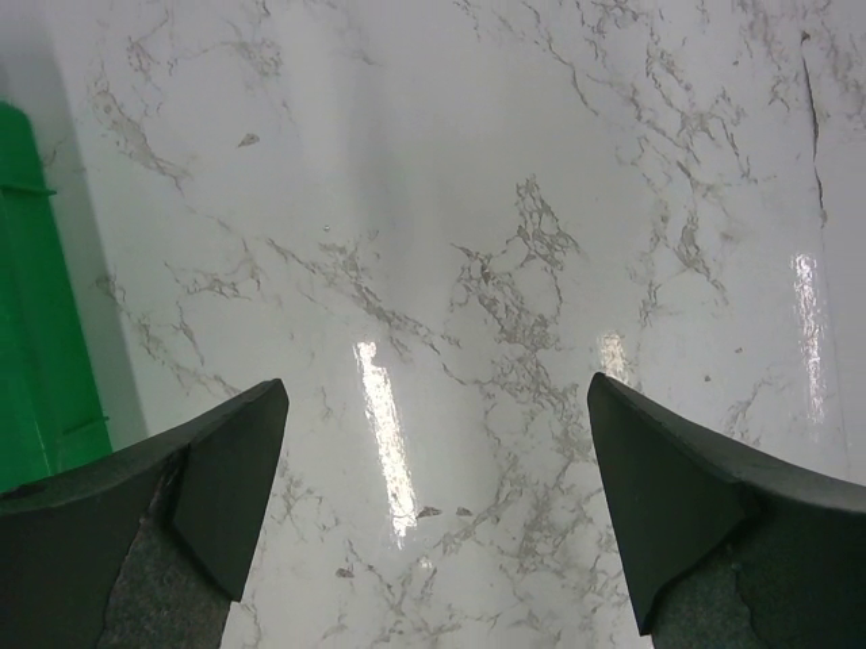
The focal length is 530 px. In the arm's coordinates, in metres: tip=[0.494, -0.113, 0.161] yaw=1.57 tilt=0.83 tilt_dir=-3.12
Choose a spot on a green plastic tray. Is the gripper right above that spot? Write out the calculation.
Green plastic tray: at (52, 433)
Going straight down, the gripper lands at: (445, 346)
Gap right in the picture ≈ -0.181 m
Gap up in the picture ≈ -0.034 m
Picture right, in the arm's axes = (cos(yaw), sin(yaw)) = (cos(1.57), sin(1.57)) = (0.001, 1.000)
Picture up, in the arm's axes = (-sin(yaw), cos(yaw)) = (-1.000, 0.001)
Move = gap right × picture right + gap up × picture up = -0.181 × (0.001, 1.000) + (-0.034) × (-1.000, 0.001) = (0.034, -0.181) m
Goal = tip + move = (0.494, -0.113) + (0.034, -0.181) = (0.528, -0.294) m
Distance to move = √(0.034² + (-0.181)²) = 0.184 m
Lined up (within 0.02 m)? 0.184 ≥ 0.02, so no
